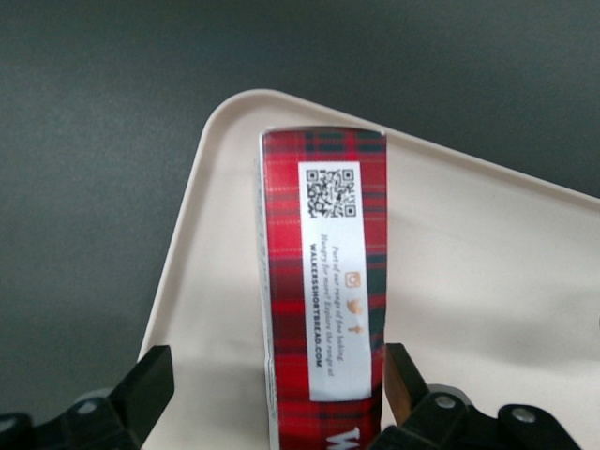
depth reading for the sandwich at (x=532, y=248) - not found
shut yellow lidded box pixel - no shut yellow lidded box visible
the tartan box camera range - 0.113 m
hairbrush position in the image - not in this picture
